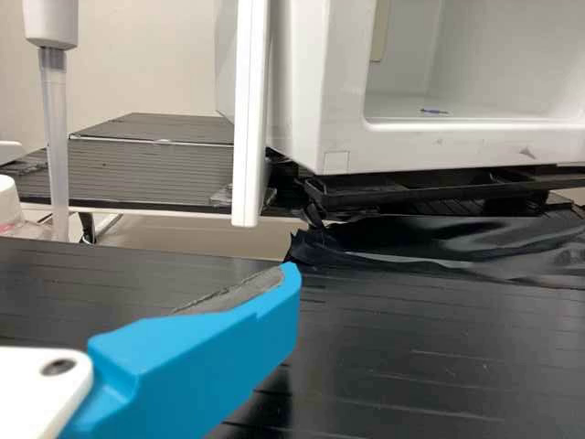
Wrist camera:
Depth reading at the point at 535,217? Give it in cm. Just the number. 36.2
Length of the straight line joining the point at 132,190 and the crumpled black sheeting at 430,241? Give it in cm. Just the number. 28.0
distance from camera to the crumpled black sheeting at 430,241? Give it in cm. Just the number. 34.1
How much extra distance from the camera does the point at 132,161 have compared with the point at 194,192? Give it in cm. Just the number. 10.8
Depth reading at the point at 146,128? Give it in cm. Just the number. 70.0
